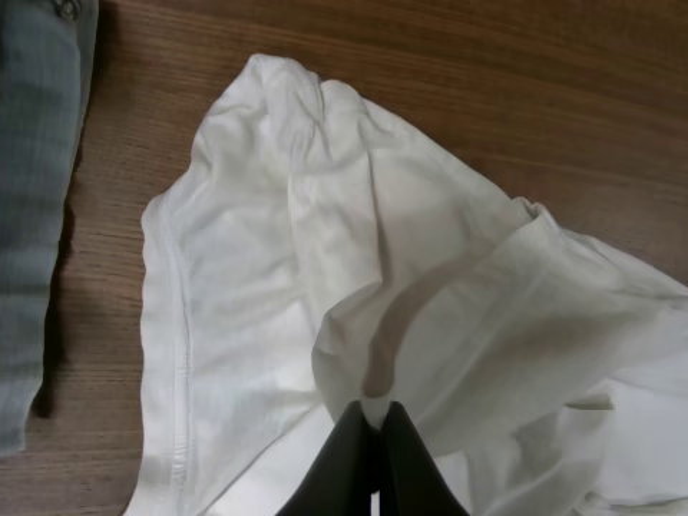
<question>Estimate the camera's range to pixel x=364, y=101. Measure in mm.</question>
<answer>222mm</answer>
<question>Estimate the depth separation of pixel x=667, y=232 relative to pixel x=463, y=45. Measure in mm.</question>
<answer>36mm</answer>
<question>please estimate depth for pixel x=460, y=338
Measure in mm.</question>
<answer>238mm</answer>
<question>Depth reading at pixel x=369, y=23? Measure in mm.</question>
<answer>225mm</answer>
